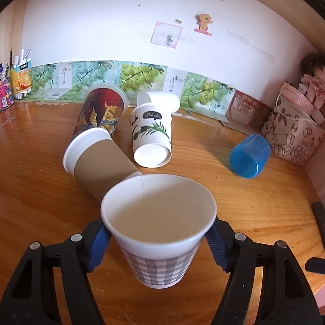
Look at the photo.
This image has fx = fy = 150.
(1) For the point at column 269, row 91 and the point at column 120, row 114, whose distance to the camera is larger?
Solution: point at column 269, row 91
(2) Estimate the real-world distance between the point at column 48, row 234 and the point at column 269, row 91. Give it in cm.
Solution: 62.9
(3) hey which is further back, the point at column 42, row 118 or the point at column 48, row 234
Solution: point at column 42, row 118
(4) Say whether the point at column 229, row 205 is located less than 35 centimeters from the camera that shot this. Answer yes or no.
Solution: yes
